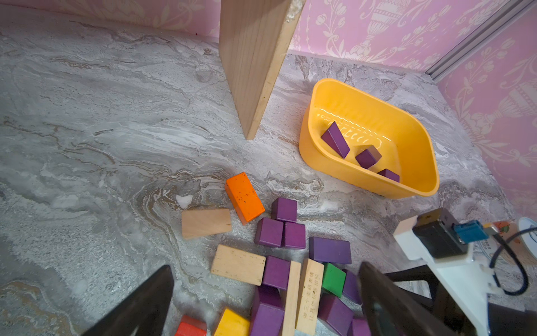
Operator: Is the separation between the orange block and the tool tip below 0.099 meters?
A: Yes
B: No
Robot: B: No
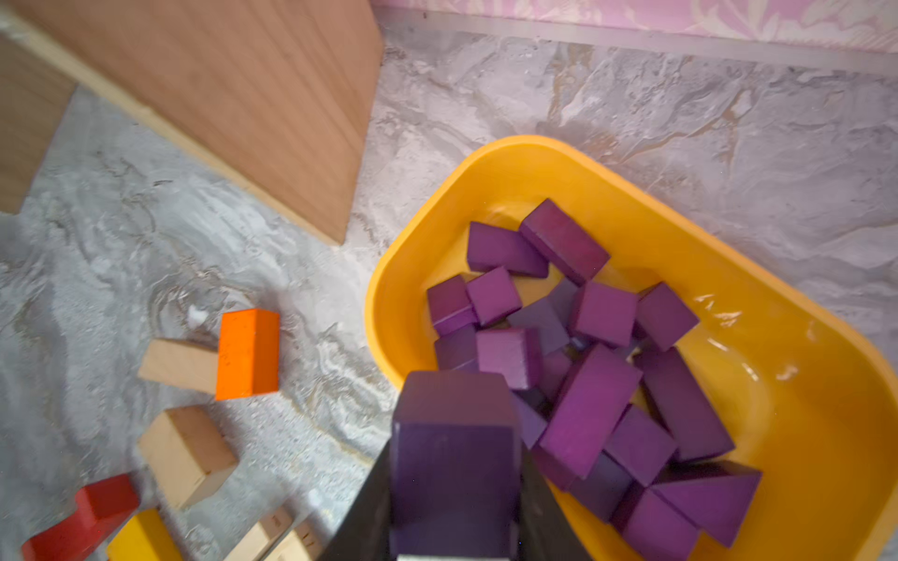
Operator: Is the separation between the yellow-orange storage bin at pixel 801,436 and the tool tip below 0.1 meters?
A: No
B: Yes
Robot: A: No
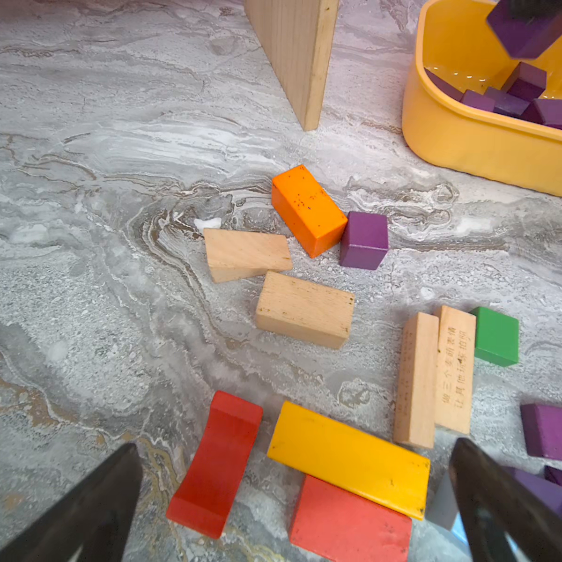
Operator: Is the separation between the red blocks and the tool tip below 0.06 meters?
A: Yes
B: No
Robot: B: No
